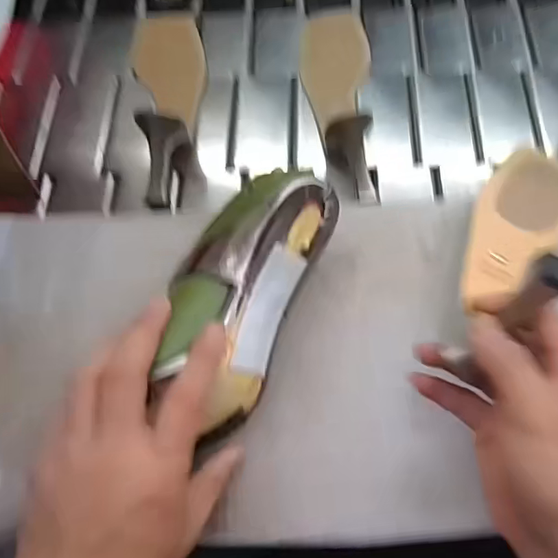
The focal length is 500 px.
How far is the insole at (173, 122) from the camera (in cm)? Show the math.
Edge pixels: (161, 15), (170, 208)
Physical size ~ 19.8 cm
Size in the image = sqrt((170 - 161)**2 + (208 - 15)**2) = 193 px
Distance from the camera = focal length * physical size / size in the image = 500 * 19.8 / 193 = 51.3 cm
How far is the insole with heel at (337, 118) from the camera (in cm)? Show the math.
Edge pixels: (339, 10), (347, 197)
Physical size ~ 19.3 cm
Size in the image = sqrt((347 - 339)**2 + (197 - 10)**2) = 187 px
Distance from the camera = focal length * physical size / size in the image = 500 * 19.3 / 187 = 51.6 cm
